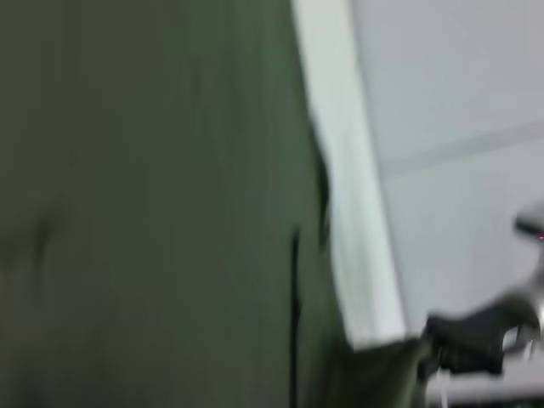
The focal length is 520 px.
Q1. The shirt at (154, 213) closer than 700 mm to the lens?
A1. yes

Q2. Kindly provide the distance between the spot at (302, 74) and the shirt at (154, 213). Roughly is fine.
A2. Just about 376 mm.

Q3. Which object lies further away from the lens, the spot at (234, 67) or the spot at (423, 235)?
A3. The spot at (423, 235), by depth.

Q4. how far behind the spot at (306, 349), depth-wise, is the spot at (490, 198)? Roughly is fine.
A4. Looks like 417 mm.

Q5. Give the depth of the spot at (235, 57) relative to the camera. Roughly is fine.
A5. About 452 mm from the camera.

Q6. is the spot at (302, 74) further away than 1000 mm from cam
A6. no

